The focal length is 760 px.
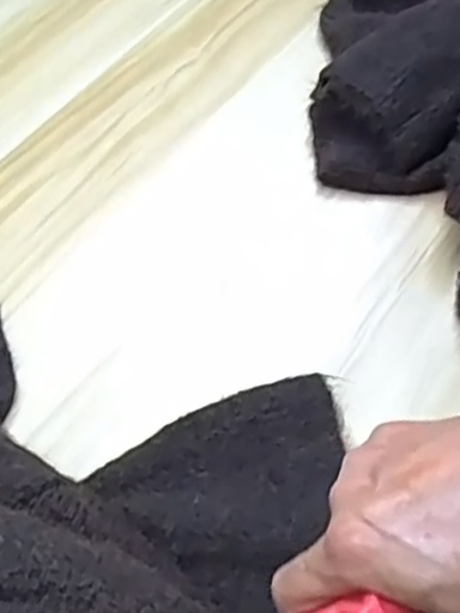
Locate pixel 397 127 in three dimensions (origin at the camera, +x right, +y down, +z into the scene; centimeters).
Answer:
(15.5, -16.8, 70.7)

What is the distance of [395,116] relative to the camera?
704 mm

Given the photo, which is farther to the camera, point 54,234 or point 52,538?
point 54,234

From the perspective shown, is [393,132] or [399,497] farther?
[393,132]

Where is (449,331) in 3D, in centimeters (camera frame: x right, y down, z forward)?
(18.8, 1.9, 67.9)

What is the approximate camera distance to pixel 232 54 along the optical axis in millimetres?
840

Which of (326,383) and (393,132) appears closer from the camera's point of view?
(326,383)

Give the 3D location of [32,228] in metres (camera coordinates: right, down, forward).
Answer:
(-0.187, -0.074, 0.706)

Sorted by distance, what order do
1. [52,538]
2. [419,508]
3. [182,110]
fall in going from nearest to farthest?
1. [419,508]
2. [52,538]
3. [182,110]

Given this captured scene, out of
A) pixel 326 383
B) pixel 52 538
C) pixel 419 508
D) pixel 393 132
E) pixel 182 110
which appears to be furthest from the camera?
pixel 182 110

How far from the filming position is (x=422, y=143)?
2.325 feet

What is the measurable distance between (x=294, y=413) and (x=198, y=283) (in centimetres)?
18.9

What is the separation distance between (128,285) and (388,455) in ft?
1.468

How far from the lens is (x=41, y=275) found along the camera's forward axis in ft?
2.314

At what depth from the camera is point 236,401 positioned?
2.008 ft

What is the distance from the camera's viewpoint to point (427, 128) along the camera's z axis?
70.5cm

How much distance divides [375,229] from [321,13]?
0.904ft

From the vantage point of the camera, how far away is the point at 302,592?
12.31 inches

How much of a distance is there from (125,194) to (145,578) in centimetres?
40.8

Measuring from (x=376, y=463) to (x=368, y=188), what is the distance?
44.8 cm

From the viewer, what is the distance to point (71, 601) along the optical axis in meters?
0.411

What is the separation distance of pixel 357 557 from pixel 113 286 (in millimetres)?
474

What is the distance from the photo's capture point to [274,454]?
23.56 inches
